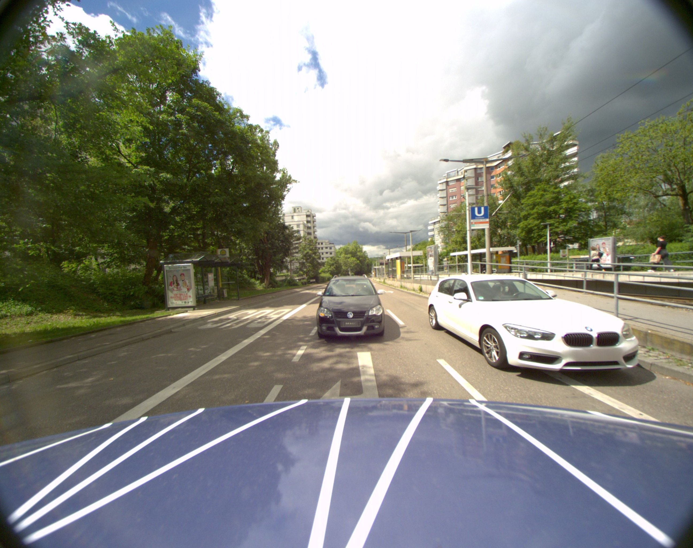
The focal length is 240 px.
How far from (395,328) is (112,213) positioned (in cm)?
931

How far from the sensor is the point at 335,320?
17.7 ft

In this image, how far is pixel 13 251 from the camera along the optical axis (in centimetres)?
764

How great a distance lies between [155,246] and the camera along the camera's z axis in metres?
15.6

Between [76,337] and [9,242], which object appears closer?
[76,337]

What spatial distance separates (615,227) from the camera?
37233 mm

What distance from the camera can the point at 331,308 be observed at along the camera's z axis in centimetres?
573

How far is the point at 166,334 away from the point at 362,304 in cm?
605

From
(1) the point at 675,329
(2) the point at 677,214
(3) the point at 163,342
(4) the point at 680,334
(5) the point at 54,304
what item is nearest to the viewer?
(4) the point at 680,334

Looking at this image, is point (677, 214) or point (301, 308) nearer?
point (301, 308)

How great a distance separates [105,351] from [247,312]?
6.32 meters

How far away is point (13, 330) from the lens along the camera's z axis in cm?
852

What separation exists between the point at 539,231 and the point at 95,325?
5117 centimetres

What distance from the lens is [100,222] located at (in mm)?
7740

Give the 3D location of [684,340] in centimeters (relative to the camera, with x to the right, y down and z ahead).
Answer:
(540, 102, 390)

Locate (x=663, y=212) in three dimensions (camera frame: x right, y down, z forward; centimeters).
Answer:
(3929, -793, 3025)

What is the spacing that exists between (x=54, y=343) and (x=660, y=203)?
50.9m

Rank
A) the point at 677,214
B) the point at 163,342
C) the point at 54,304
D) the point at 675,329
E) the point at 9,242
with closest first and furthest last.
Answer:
the point at 675,329
the point at 163,342
the point at 54,304
the point at 9,242
the point at 677,214

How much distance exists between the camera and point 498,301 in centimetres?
542

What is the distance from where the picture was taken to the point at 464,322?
456 centimetres

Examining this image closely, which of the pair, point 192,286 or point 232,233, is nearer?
point 192,286

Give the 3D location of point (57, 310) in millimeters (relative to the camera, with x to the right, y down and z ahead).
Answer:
(-12538, 1468, 10526)

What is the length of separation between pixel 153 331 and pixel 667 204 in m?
52.1
